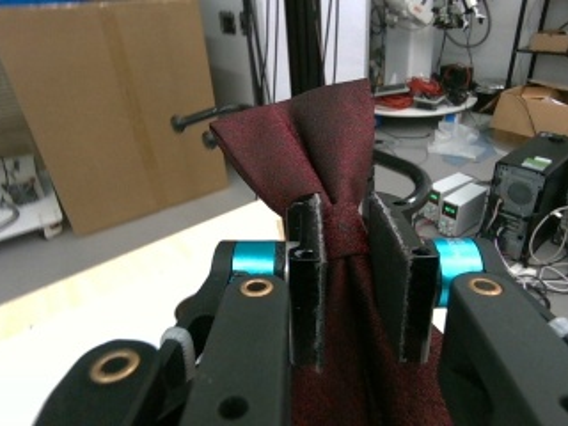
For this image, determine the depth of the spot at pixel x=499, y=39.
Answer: Estimated at 283 cm.
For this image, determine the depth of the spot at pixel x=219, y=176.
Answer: Estimated at 208 cm.
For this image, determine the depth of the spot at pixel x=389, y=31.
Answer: Estimated at 283 cm.
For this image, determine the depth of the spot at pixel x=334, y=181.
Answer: Estimated at 13 cm.
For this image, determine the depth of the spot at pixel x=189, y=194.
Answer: Estimated at 203 cm.
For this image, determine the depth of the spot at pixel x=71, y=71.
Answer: Estimated at 154 cm.
